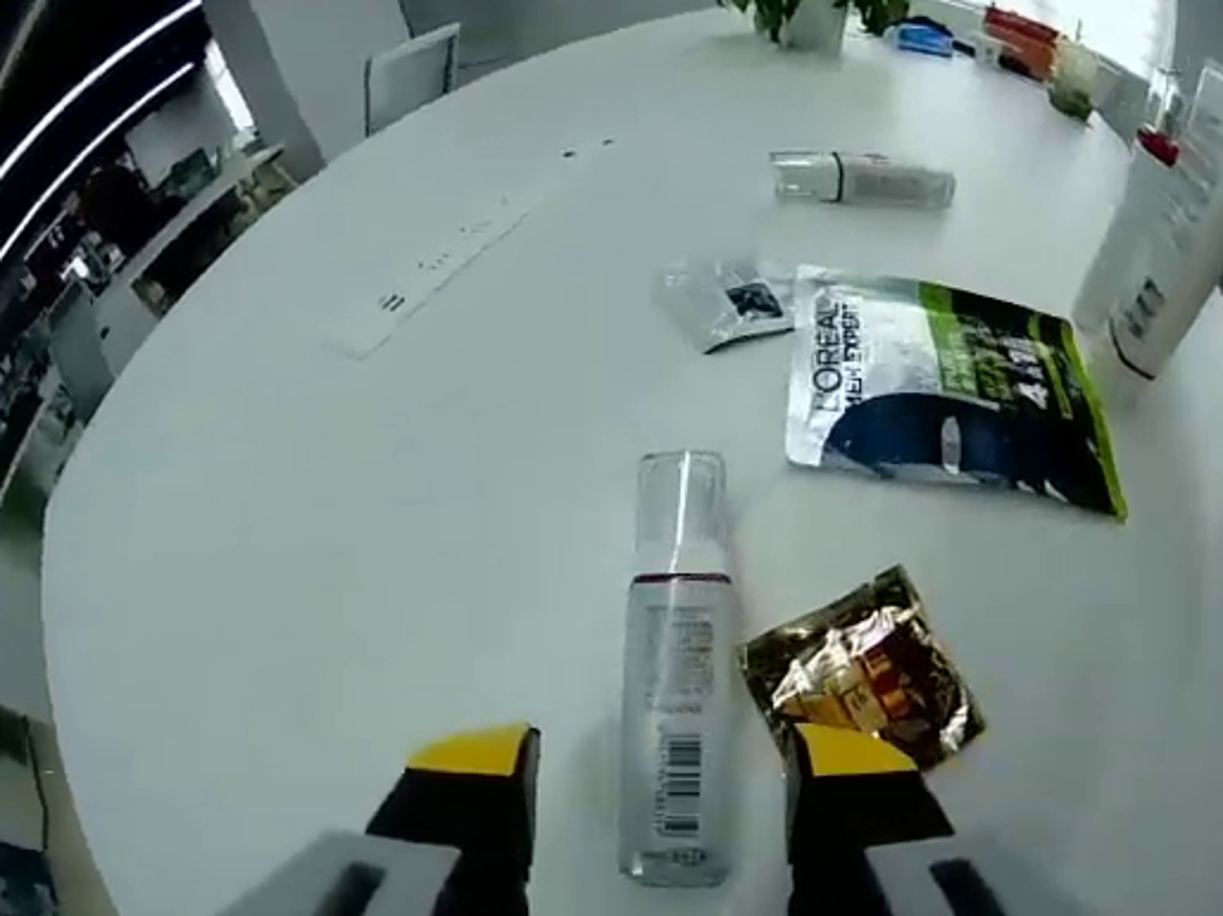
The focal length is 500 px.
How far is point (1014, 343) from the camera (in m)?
0.184
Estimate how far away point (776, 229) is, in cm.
24.9
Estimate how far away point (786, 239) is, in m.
0.243
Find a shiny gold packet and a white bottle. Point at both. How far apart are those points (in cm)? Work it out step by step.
Shiny gold packet: at (862, 662), depth ≈ 13.8 cm
White bottle: at (684, 603), depth ≈ 12.8 cm
Offset across the image ≈ 6.1 cm
Depth offset = 13.8 − 12.8 = 1.0 cm
Total distance = √(offset across the image² + depth offset²) = √(6.1² + 1.0²) = 6.2 cm
